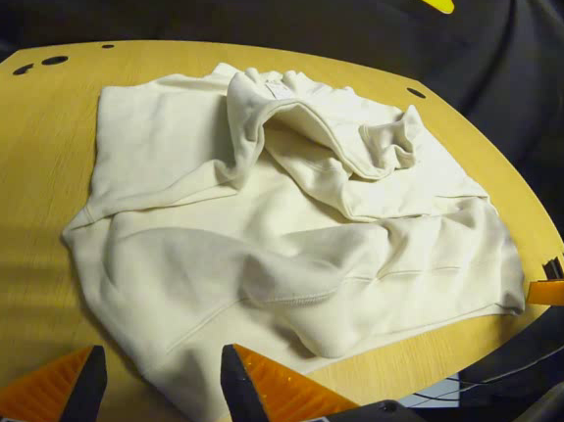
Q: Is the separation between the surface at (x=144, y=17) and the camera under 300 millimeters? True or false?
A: False.
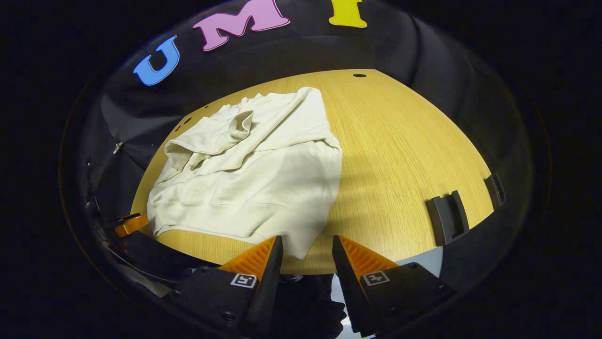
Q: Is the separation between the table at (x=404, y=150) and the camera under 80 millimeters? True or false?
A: False.
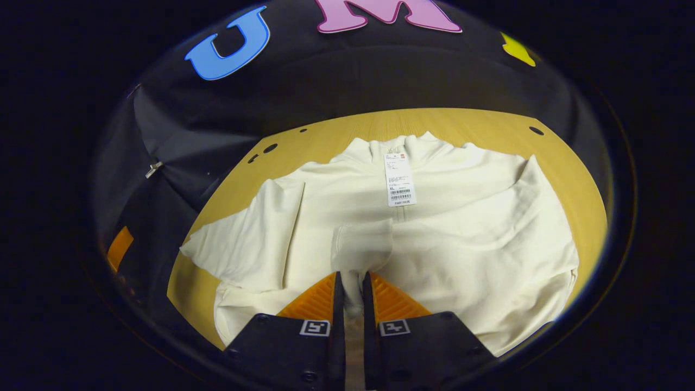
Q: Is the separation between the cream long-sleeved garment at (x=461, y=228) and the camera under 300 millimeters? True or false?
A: True.
